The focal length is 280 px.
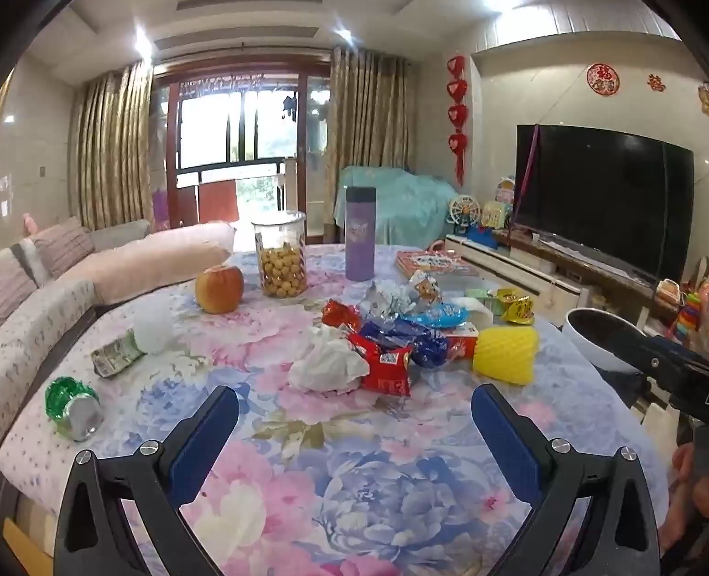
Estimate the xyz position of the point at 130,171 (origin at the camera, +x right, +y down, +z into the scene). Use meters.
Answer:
(-1.860, -1.018, 1.658)

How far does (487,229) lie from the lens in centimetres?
171.1

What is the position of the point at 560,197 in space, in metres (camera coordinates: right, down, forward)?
(1.174, -0.548, 1.254)

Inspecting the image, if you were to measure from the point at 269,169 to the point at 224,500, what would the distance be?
385.9 cm

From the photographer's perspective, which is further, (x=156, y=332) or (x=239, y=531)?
(x=156, y=332)

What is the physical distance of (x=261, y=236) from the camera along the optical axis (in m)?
0.475

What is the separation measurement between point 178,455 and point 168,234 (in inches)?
88.49

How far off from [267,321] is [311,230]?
242.5 centimetres

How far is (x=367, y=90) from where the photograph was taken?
222.9 cm

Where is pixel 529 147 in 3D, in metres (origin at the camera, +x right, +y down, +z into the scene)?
(1.050, -0.873, 1.323)

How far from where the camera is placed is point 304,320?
422 mm

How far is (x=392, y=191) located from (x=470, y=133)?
806mm

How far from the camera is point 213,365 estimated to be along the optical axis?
0.314 meters

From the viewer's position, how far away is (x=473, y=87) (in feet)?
5.484

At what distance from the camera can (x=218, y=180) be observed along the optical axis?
3.152 m

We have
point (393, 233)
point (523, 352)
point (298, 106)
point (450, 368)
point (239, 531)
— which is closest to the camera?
point (239, 531)

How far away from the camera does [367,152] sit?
98.93 inches

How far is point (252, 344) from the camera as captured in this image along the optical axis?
35.7 cm

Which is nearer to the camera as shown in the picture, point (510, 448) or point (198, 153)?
point (510, 448)

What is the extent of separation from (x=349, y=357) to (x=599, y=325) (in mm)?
519

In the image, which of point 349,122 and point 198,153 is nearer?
point 349,122

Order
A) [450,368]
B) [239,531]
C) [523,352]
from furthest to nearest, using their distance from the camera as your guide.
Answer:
[450,368], [523,352], [239,531]

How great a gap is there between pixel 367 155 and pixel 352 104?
1.785 feet
